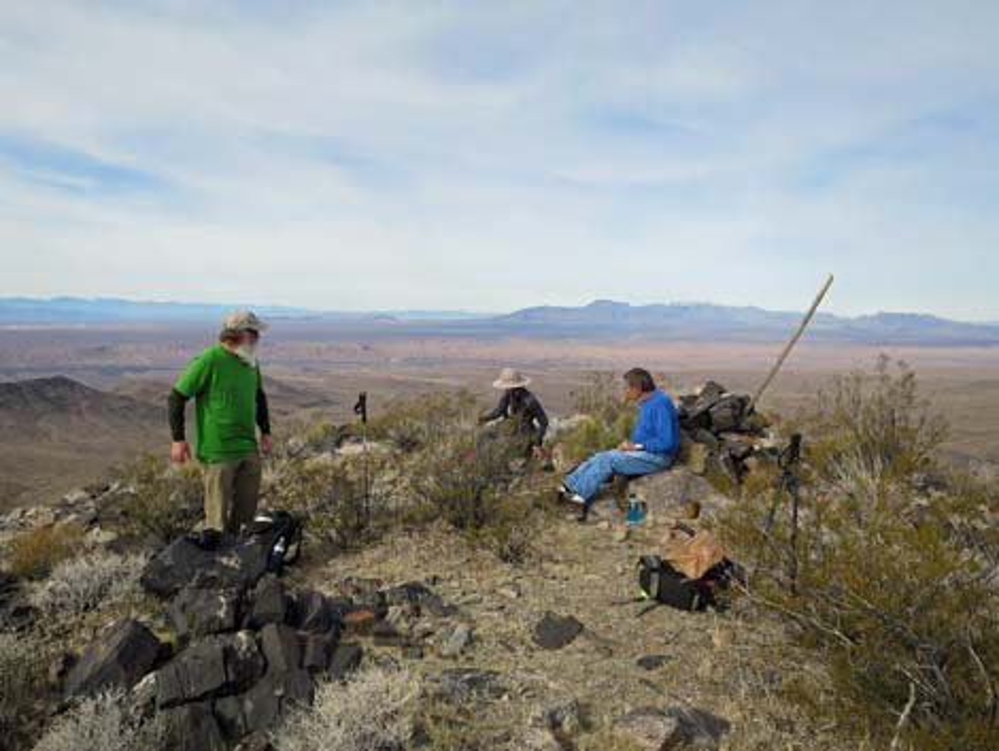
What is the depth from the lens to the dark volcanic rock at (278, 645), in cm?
386.5
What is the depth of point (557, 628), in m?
4.672
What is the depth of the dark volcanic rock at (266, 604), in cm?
420.7
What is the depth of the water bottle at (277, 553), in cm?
536.1
